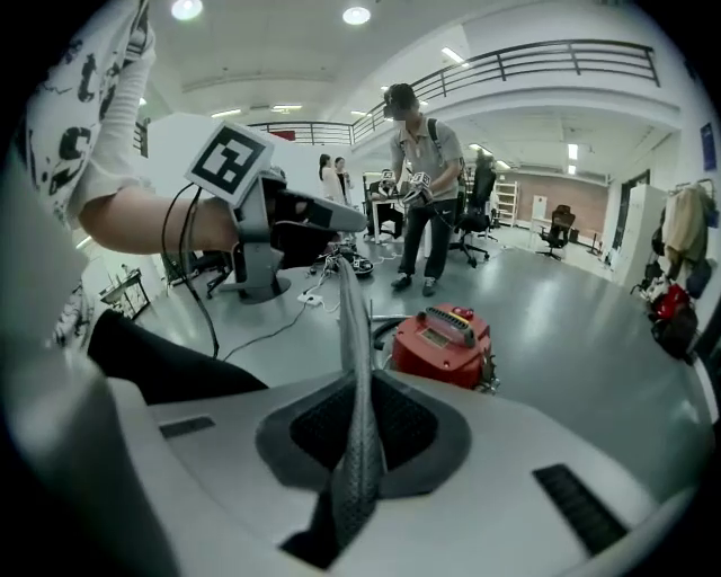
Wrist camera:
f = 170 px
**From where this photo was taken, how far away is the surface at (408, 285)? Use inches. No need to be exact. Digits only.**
60

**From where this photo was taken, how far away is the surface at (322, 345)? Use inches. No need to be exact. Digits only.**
38

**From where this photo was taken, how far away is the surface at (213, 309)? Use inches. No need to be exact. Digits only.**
55

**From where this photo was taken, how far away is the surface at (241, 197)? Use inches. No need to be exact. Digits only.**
4

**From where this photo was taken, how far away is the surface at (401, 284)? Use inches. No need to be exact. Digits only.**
59

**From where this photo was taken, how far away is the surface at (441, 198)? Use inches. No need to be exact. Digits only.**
44

